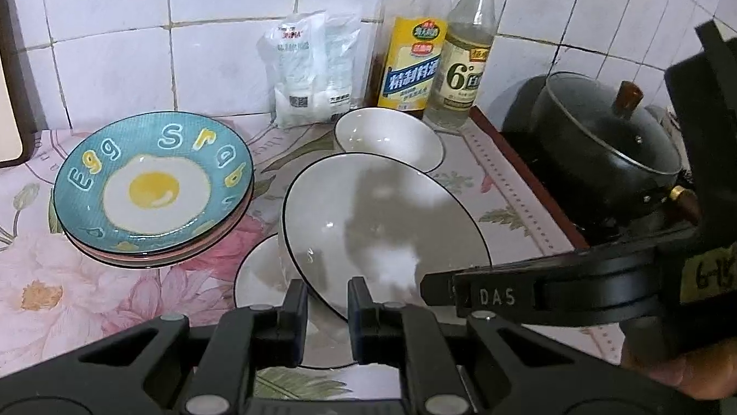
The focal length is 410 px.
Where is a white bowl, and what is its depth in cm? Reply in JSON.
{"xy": [387, 139], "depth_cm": 47.2}
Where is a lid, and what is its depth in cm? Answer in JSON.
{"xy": [603, 139], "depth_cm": 41.9}
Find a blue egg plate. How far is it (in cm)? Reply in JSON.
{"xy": [153, 182], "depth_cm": 38.6}
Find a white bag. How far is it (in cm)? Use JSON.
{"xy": [312, 68], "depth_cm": 46.8}
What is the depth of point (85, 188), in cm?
36.1
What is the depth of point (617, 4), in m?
0.54
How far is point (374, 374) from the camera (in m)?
0.29
